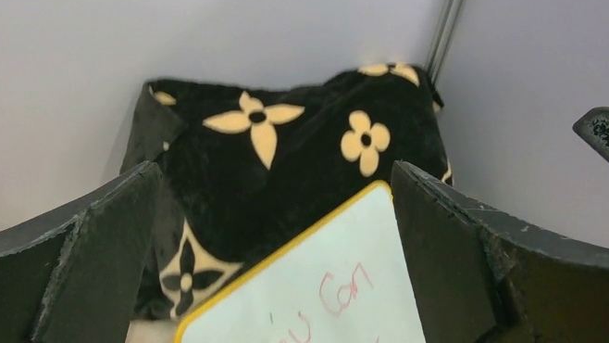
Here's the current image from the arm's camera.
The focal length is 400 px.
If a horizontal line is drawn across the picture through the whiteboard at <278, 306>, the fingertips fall above it.
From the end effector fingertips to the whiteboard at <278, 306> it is 34cm.
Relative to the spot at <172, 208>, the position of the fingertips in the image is higher.
